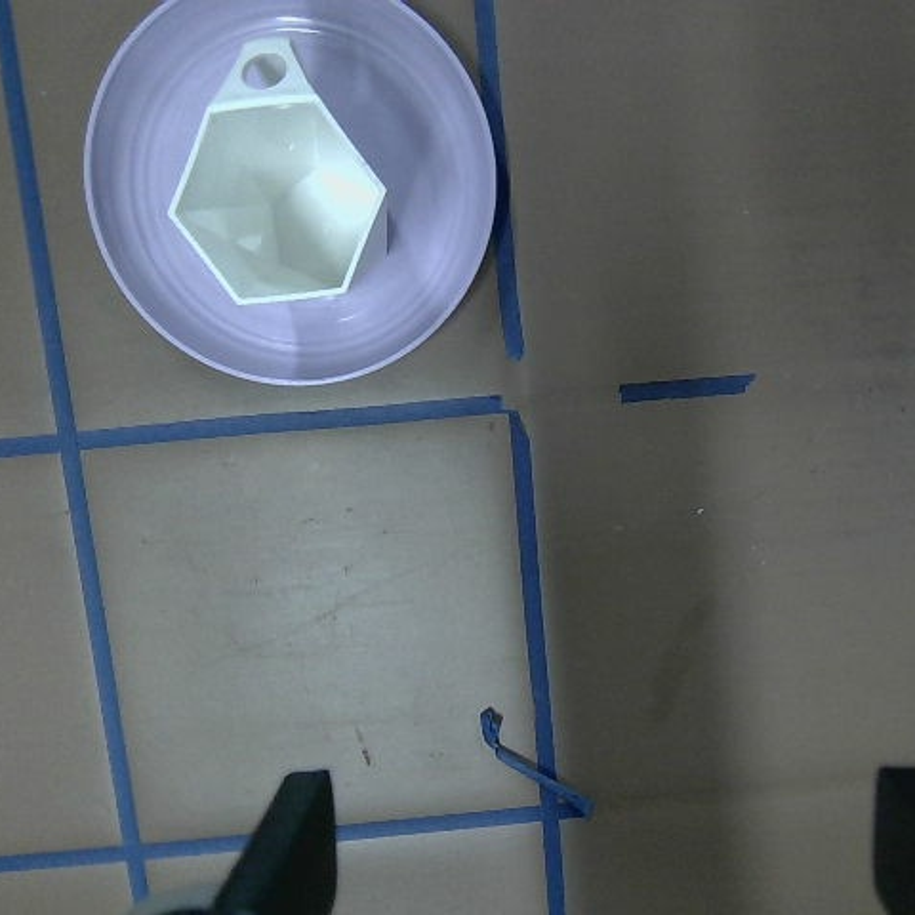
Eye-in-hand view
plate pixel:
[433, 290]
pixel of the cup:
[279, 201]
